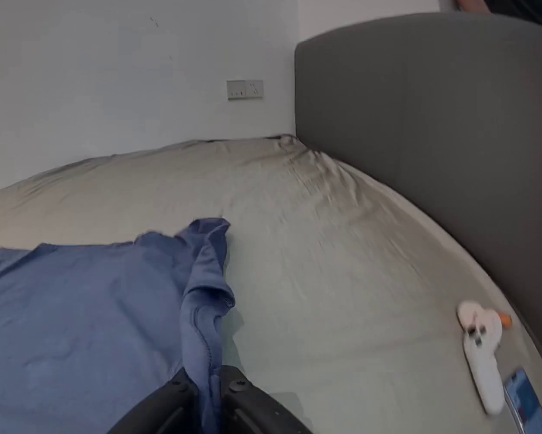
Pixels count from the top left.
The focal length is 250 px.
Prompt: does the point at 83,279 exceed 20 inches in distance from the camera
Response: No.

Prompt: does the point at 117,190 exceed 20 inches in distance from the camera
Response: Yes.

Prompt: does the point at 33,366 exceed 3.6 inches in distance from the camera
Response: Yes.

Prompt: does the point at 327,372 exceed 5 inches in distance from the camera
Response: Yes.

Prompt: does the point at 312,386 exceed 20 inches in distance from the camera
Response: No.

Prompt: does the point at 203,121 exceed 20 inches in distance from the camera
Response: Yes.

Prompt: the point at 168,204 further than 50 inches from cam
Response: No.

